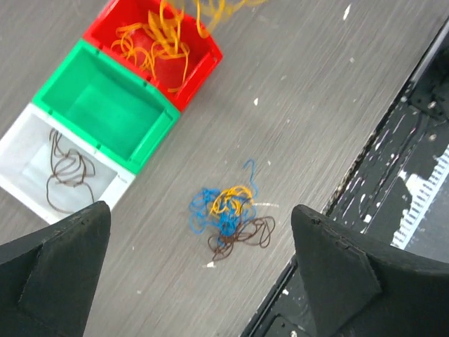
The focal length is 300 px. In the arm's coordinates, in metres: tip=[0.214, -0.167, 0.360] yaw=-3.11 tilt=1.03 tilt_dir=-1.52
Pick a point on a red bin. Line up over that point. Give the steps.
Red bin: at (121, 13)
Where the gripper would land: (209, 214)
Offset right in the image ≈ -0.138 m
Offset up in the image ≈ 0.317 m
Image right, in the arm's axes = (cos(yaw), sin(yaw)) = (cos(-3.11), sin(-3.11)) = (-1.000, -0.032)
Image up, in the arm's axes = (-sin(yaw), cos(yaw)) = (0.032, -1.000)
Move = offset right × image right + offset up × image up = -0.138 × (-1.000, -0.032) + 0.317 × (0.032, -1.000) = (0.148, -0.313) m
New position = tip + move = (0.214, -0.167) + (0.148, -0.313) = (0.362, -0.480) m
Length of the move = √(0.148² + (-0.313)²) = 0.346 m
Lined up before moving (within 0.02 m)? 0.346 ≥ 0.02, so no
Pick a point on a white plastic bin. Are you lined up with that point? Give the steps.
White plastic bin: at (15, 165)
Where the gripper would land: (209, 214)
Offset right in the image ≈ -0.308 m
Offset up in the image ≈ 0.078 m
Image right, in the arm's axes = (cos(yaw), sin(yaw)) = (cos(-3.11), sin(-3.11)) = (-1.000, -0.032)
Image up, in the arm's axes = (-sin(yaw), cos(yaw)) = (0.032, -1.000)
Move = offset right × image right + offset up × image up = -0.308 × (-1.000, -0.032) + 0.078 × (0.032, -1.000) = (0.310, -0.068) m
New position = tip + move = (0.214, -0.167) + (0.310, -0.068) = (0.524, -0.235) m
Length of the move = √(0.310² + (-0.068)²) = 0.317 m
Lined up (within 0.02 m)? 0.317 ≥ 0.02, so no
